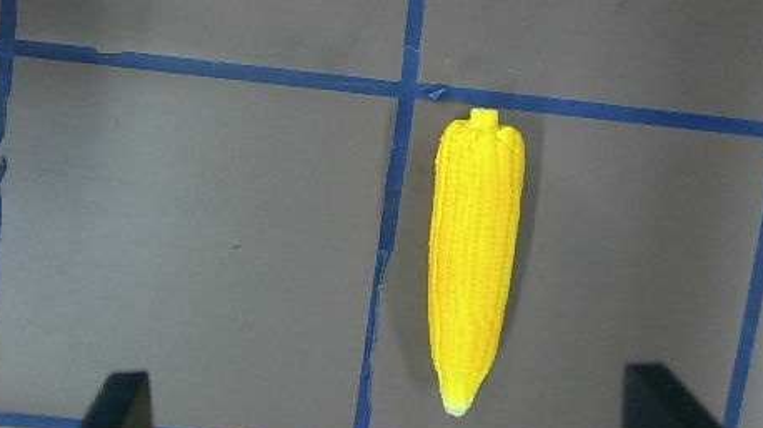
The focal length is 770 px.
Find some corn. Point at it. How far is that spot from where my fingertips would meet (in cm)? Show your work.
Where the fingertips would meet: at (382, 386), depth ≈ 16.0 cm
Corn: at (482, 154), depth ≈ 42.7 cm
Forward = object depth − fingertip depth = 42.7 − 16.0 = 26.7 cm
Right of the fingertips ≈ 7.5 cm
Down from the fingertips ≈ -3.2 cm
Distance = √(forward² + right² + down²) = √(26.7² + 7.5² + (-3.2)²) = 27.9 cm
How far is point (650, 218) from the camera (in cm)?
48.0
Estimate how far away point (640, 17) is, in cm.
46.5
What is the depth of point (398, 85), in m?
0.468
